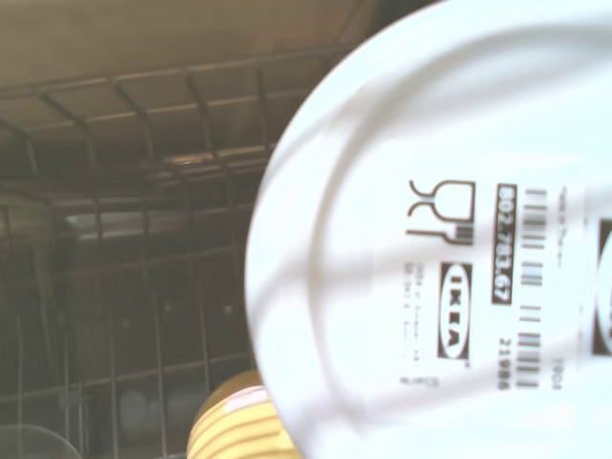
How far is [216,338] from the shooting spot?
41.6 cm

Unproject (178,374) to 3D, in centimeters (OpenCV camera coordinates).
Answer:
(-9.7, 10.1, 41.2)

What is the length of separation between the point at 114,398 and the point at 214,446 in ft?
0.376

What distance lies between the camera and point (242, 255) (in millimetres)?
425

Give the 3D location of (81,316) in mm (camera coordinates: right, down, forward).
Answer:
(-165, 60, 411)

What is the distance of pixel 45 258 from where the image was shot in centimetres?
41.0

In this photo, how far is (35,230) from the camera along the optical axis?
1.343 ft

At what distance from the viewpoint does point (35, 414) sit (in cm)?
39.9

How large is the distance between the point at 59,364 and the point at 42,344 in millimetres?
19

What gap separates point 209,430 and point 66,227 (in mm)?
183

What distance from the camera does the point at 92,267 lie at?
414 millimetres

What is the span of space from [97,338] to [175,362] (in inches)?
2.28

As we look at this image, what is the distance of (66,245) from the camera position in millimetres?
412

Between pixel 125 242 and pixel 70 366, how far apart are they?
9.5cm

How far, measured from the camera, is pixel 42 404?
15.81 inches

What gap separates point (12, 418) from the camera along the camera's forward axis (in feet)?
1.306

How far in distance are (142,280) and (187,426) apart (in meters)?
0.108

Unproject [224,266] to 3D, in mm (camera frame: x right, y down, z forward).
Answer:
(-66, 25, 422)
